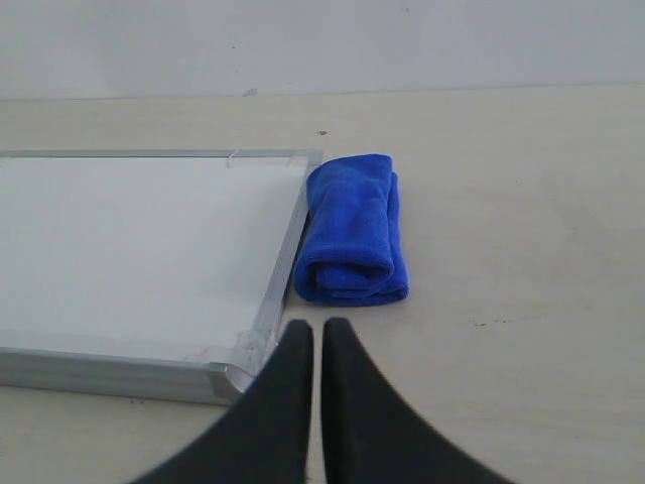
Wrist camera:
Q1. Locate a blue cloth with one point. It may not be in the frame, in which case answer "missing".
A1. (x=353, y=227)

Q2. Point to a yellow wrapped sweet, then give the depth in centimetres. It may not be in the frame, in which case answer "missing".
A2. missing

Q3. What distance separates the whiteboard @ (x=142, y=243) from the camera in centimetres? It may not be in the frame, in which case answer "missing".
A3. 42.2cm

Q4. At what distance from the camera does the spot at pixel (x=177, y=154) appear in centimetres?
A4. 54.5cm

